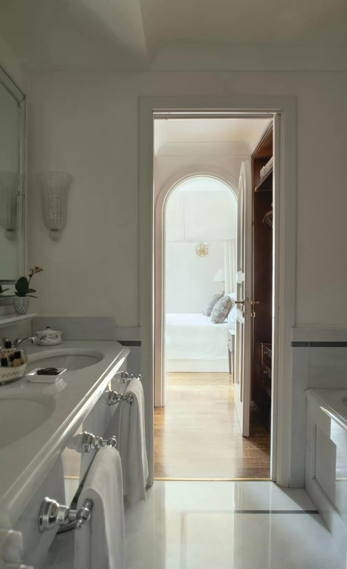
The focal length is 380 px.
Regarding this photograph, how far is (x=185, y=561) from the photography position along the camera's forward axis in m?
1.65

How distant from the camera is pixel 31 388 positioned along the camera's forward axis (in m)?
1.18

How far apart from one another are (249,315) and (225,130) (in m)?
1.59

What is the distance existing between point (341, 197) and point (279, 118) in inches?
22.8

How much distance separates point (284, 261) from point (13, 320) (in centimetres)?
146

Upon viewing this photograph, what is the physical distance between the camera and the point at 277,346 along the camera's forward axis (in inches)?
87.5

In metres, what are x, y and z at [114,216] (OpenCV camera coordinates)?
(-0.34, -0.39, 2.18)

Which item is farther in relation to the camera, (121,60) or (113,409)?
(121,60)

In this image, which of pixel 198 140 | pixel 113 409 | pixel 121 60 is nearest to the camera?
pixel 113 409

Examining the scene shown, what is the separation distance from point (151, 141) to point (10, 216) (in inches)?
34.8

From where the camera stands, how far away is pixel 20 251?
2.02 meters

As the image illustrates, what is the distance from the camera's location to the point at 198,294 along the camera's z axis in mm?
7051

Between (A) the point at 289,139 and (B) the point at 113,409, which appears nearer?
(B) the point at 113,409

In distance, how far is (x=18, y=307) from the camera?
179cm

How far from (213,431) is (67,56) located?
2.73 metres

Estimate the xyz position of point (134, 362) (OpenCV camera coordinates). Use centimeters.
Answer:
(-23, 45, 219)

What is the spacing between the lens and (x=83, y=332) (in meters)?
2.16

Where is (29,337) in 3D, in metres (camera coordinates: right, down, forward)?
(-0.71, 0.26, 1.87)

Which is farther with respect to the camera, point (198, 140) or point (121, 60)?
point (198, 140)

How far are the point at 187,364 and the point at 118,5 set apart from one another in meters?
3.93

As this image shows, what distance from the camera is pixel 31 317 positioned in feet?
6.00

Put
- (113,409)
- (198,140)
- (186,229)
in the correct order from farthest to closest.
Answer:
(186,229), (198,140), (113,409)

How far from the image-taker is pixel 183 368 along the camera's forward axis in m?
4.83
